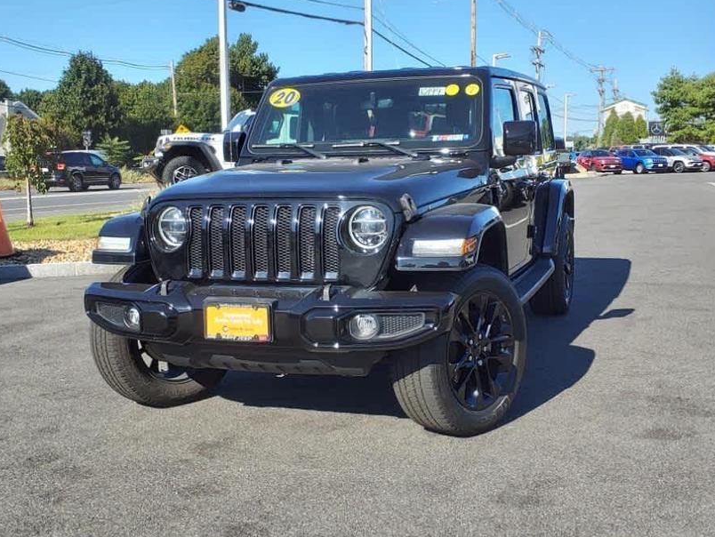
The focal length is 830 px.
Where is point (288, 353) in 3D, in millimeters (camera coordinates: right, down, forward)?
(-319, 393, 3813)

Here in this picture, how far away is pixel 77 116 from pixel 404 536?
62352 mm

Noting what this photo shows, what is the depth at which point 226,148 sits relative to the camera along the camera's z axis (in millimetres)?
5882

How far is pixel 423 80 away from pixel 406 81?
11 centimetres

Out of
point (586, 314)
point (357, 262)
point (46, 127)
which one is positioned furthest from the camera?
point (46, 127)

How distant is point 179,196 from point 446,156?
172 centimetres

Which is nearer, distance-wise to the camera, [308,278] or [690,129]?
[308,278]

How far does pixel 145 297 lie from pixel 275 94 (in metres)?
2.28

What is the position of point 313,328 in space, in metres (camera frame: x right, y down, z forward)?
(-0.20, 0.27, 3.66)

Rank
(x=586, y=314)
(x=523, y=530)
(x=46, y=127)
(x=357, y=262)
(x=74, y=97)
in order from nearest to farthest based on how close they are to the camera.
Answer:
(x=523, y=530) < (x=357, y=262) < (x=586, y=314) < (x=46, y=127) < (x=74, y=97)

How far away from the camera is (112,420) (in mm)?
4583

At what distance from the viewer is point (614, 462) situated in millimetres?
3851

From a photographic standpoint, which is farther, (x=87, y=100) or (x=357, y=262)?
(x=87, y=100)

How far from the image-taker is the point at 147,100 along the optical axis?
249ft

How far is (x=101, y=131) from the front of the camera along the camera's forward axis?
62.0m

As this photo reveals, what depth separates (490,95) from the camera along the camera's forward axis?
5342 mm

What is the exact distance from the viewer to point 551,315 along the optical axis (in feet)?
24.0

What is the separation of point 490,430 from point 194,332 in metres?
1.61

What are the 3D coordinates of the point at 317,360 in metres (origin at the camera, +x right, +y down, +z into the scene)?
(-0.19, 0.43, 3.82)

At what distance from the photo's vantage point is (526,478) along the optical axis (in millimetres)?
3683

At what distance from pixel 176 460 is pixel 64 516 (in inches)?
27.8

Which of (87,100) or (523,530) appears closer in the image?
(523,530)

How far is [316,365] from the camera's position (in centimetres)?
384
